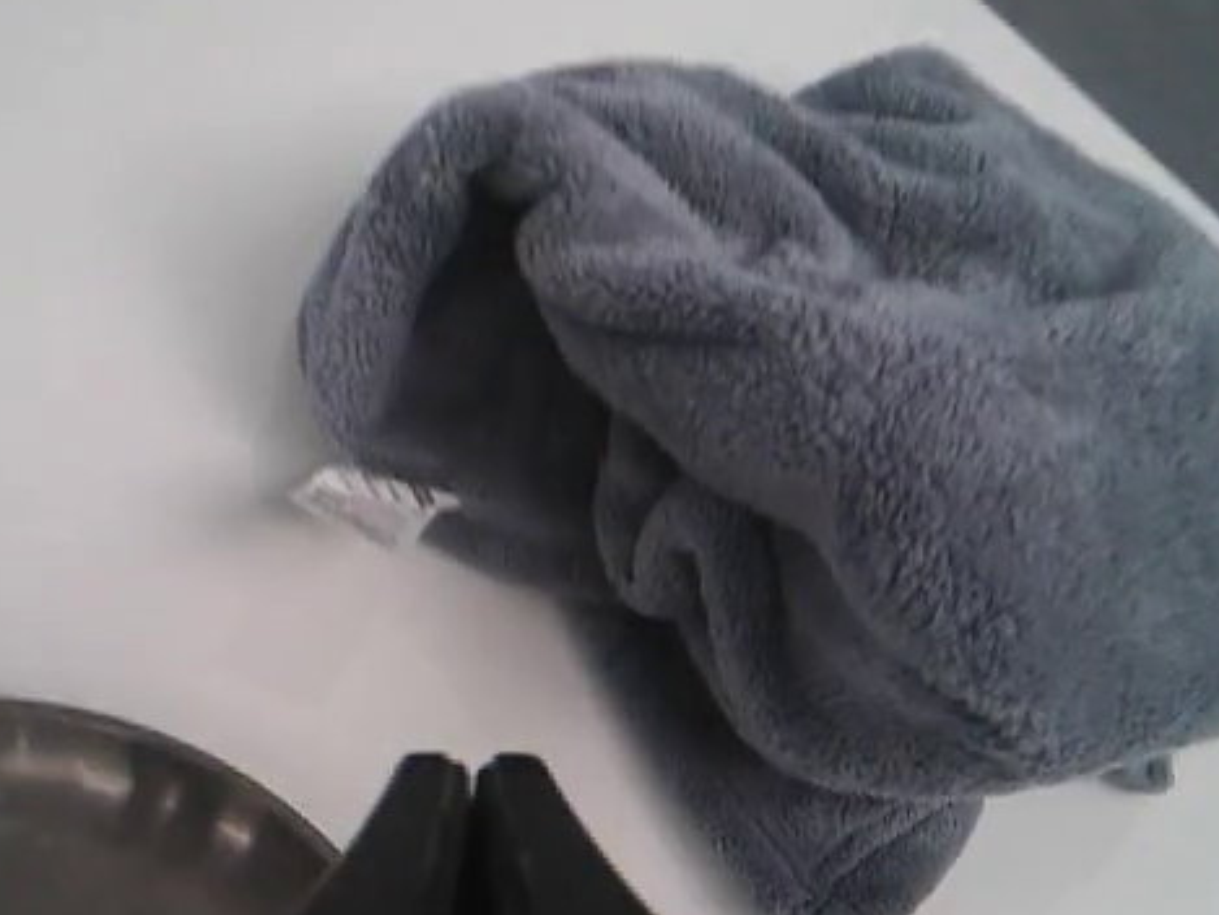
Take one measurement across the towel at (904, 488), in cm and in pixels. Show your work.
Real size ≈ 24.1 cm
Endpoints: (528, 76), (1166, 775)
Size in pixels = √((1166 - 528)² + (775 - 76)²) = 946 px
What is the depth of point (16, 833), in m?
0.32
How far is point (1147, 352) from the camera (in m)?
0.26
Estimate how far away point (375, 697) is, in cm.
33.9
